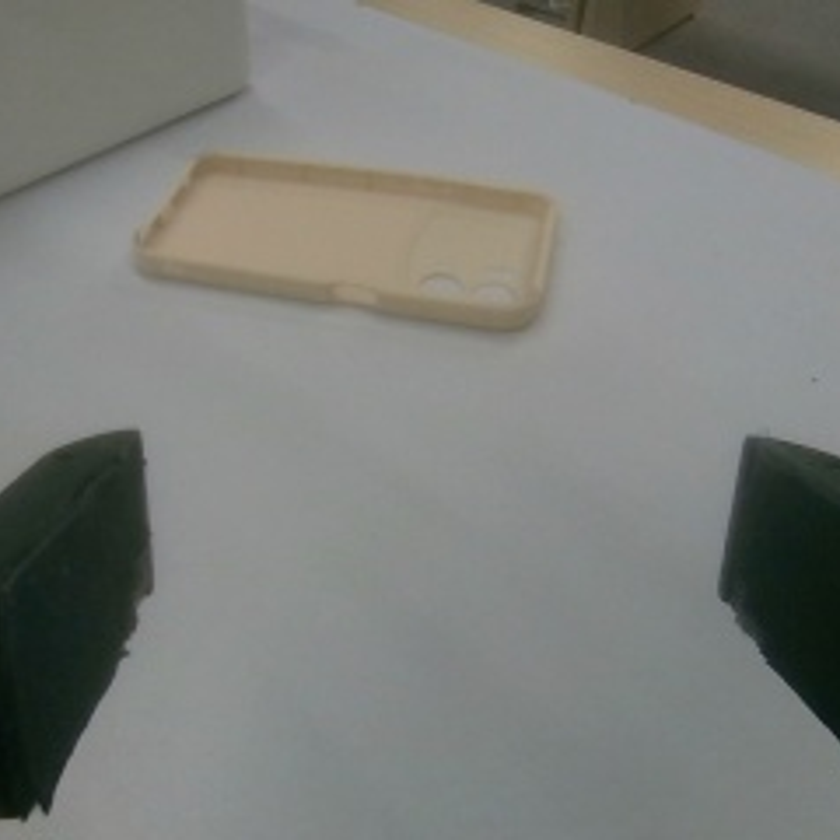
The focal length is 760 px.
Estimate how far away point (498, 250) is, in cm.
30.1
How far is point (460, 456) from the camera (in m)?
0.238
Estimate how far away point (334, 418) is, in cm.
25.0
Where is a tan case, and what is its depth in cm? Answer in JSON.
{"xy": [355, 239], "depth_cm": 30.9}
